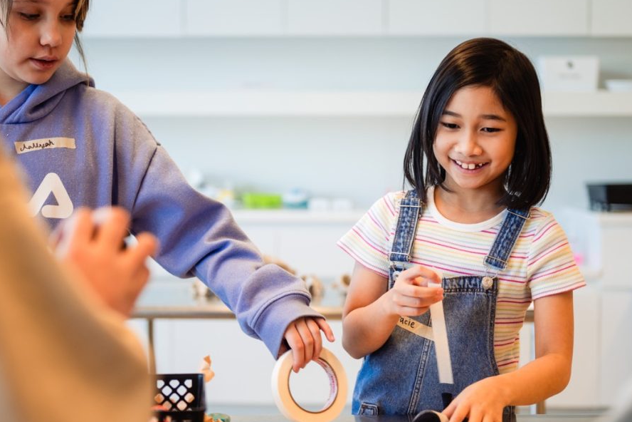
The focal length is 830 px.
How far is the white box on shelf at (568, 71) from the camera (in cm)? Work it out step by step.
Endpoints: (537, 72), (599, 73)
Real size ≈ 30.2 cm
Size in pixels = √((599 − 537)² + (73 − 72)²) = 62 px
Depth = focal length × real size ÷ size in pixels = 830 × 30.2 ÷ 62 = 404.3 cm
